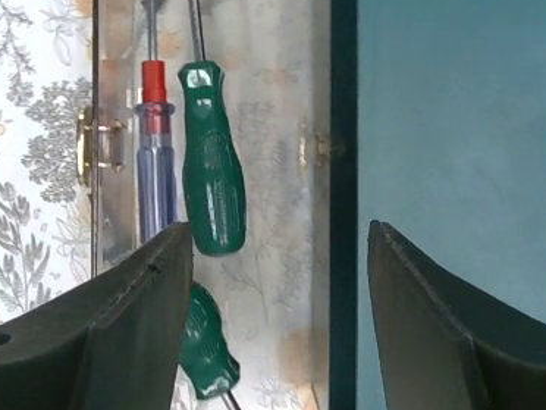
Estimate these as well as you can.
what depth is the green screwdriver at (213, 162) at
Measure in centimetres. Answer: 28.6 centimetres.
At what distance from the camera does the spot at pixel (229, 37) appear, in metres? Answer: Its depth is about 0.389 metres.
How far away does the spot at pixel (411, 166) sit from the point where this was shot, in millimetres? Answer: Estimated at 243 millimetres.
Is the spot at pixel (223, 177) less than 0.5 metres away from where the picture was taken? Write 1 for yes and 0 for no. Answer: 1
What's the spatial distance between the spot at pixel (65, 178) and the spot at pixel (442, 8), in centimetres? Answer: I get 27.0 centimetres.
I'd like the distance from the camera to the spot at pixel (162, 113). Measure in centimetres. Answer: Looks like 29.2 centimetres.
